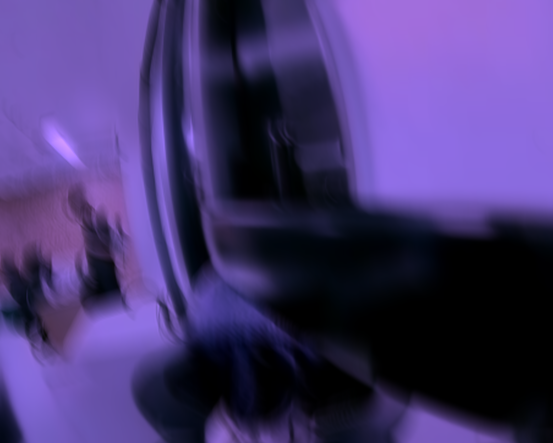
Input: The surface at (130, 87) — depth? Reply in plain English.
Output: The surface at (130, 87) sits about 140.8 cm away.
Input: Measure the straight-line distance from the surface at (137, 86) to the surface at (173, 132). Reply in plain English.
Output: Straight line: 231.6 cm.
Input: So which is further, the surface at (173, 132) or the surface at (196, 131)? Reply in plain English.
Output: The surface at (173, 132), I'd say.
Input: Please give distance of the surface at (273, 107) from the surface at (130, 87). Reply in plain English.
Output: About 243.9 cm.
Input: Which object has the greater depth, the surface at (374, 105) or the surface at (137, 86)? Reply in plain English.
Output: the surface at (137, 86)
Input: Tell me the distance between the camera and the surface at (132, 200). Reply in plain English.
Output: The depth is 204.9 cm.
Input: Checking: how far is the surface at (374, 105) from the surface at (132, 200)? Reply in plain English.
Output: About 276.9 cm, straight-line.
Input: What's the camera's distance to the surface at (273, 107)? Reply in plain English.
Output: Maybe 10.1 cm.
